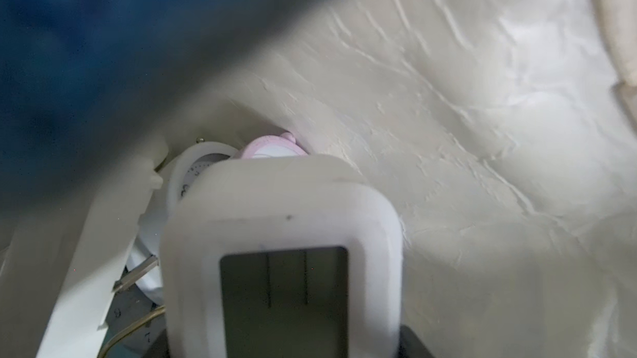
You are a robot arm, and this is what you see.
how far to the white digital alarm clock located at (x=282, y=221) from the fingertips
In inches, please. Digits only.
1.7
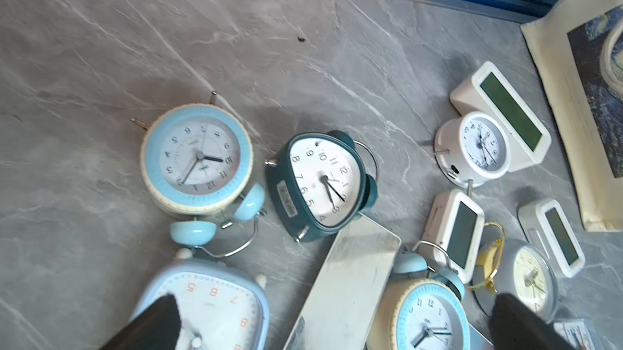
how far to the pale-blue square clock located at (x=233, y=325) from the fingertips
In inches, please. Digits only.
7.0
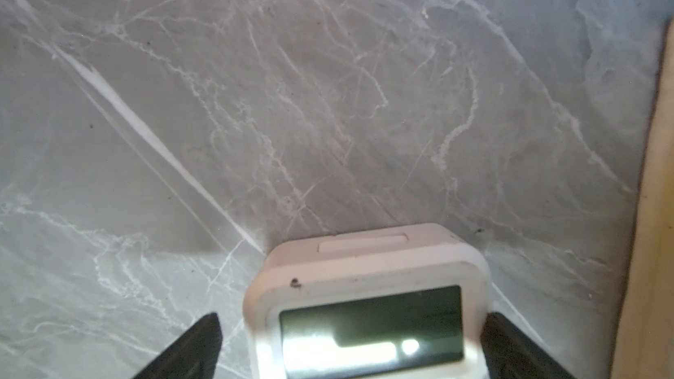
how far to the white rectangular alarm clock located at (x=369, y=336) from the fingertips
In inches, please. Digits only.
0.3
